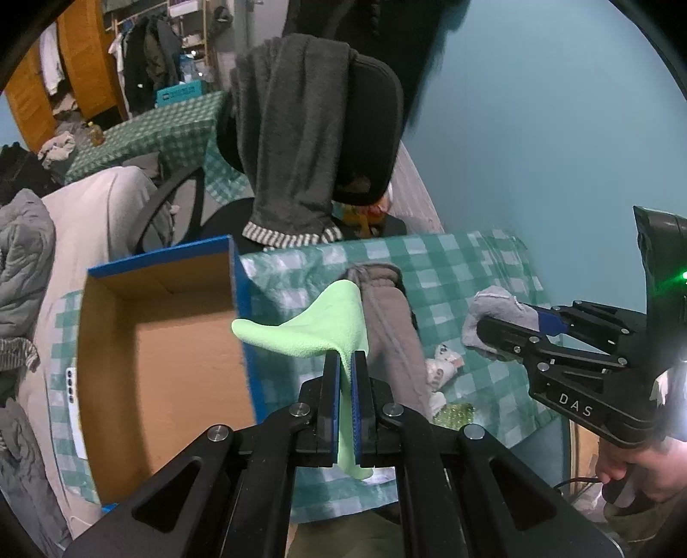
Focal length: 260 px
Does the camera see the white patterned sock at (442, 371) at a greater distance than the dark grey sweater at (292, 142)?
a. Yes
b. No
b.
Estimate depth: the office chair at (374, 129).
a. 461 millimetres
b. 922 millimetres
a.
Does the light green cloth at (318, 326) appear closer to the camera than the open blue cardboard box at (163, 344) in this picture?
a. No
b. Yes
b.
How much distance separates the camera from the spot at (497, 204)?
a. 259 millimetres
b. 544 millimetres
b.
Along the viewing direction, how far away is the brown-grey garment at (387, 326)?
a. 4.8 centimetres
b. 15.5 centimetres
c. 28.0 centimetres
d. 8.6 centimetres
c.
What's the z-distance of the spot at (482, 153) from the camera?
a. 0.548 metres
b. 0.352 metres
a.
